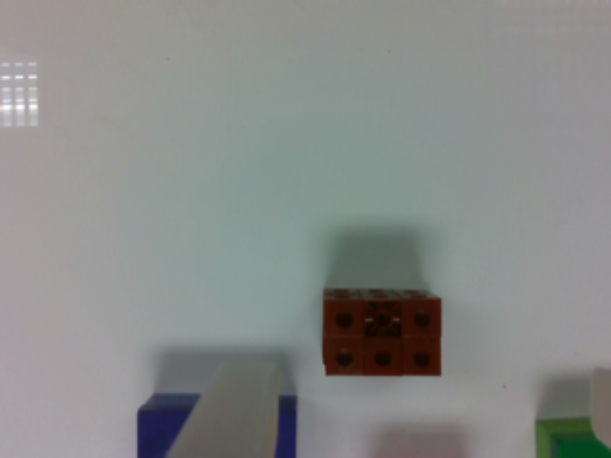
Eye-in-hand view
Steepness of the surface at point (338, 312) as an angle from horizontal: 1°
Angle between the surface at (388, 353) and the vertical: 88°
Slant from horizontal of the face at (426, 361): 1°
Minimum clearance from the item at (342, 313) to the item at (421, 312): 0.7 in
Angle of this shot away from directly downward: 3°
